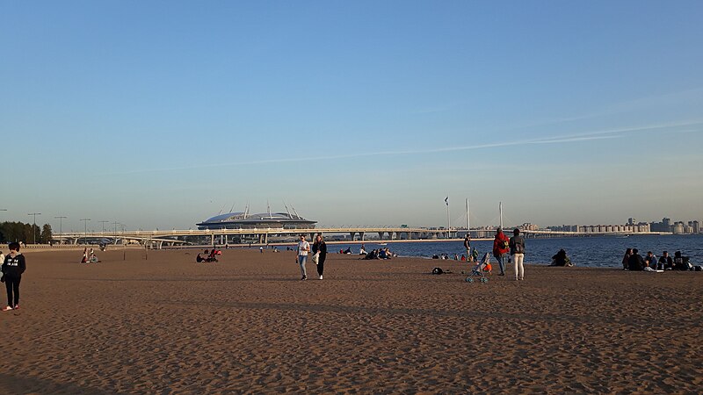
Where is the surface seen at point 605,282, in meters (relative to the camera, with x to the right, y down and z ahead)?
(7.21, 2.41, 16.75)

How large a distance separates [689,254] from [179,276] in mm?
52514

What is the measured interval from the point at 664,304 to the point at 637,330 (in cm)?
346

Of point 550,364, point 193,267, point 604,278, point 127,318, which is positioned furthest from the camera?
point 193,267

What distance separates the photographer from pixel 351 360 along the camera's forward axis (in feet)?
22.5

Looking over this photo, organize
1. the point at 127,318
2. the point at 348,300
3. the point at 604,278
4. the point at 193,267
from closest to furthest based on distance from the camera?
the point at 127,318 < the point at 348,300 < the point at 604,278 < the point at 193,267

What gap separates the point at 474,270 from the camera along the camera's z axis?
19.2 m

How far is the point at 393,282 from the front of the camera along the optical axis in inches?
719

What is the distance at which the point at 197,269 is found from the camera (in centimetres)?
2867

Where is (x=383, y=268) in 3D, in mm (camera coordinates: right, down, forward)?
(1500, 3308, 27547)

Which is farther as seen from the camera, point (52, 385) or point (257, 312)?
point (257, 312)

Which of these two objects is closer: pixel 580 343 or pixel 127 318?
pixel 580 343

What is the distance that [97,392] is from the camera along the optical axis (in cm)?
571

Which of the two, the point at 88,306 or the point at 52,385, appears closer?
the point at 52,385

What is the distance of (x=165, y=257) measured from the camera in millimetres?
53000

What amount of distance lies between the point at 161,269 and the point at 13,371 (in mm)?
24917

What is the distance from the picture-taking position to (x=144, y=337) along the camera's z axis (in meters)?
8.83

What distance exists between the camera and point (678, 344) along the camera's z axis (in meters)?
7.20

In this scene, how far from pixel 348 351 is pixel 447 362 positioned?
4.50ft

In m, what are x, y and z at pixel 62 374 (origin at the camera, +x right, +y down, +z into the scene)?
(-3.18, 1.95, 6.49)

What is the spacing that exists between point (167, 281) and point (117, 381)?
15145 mm

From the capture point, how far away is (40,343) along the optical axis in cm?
845

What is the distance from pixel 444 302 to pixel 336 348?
5.14 meters
